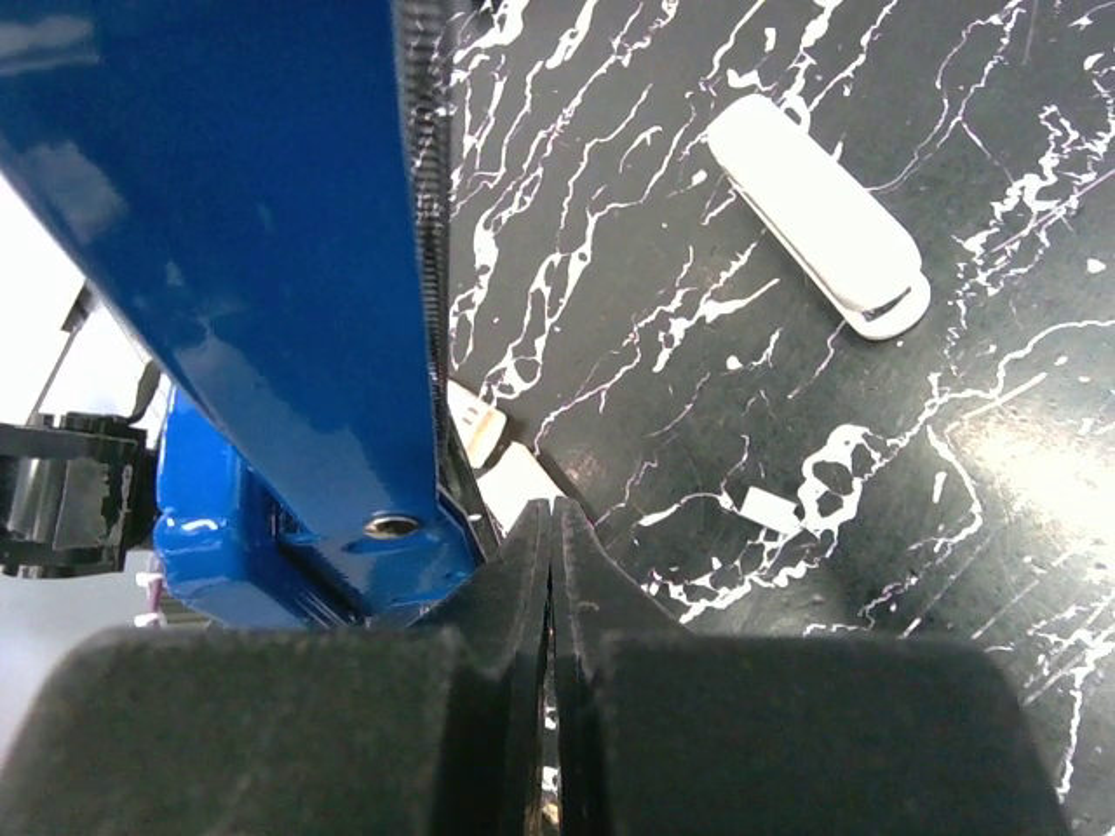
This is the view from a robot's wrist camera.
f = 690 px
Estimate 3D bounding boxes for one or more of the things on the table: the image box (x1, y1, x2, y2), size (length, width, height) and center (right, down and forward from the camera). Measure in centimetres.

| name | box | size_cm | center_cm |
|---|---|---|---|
| white plastic adapter | [707, 94, 930, 341] | [10.0, 3.0, 4.9] | [9.6, -7.6, 25.7] |

